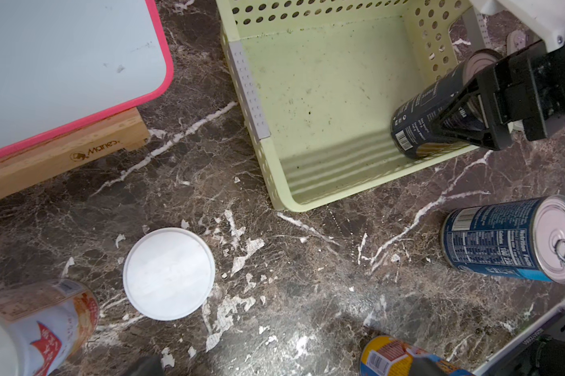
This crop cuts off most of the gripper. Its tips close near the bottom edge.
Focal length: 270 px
**Question:** With respect to the gripper, is the pale green basket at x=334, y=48 located on the left or on the right?
**Answer:** right

**Question:** What's the remaining forward stroke to the pale green basket in centimeters?
**Answer:** 33.8 cm

**Question:** As seen by the hand camera, should the hand move up or down to line up on the pale green basket?
**Answer:** up

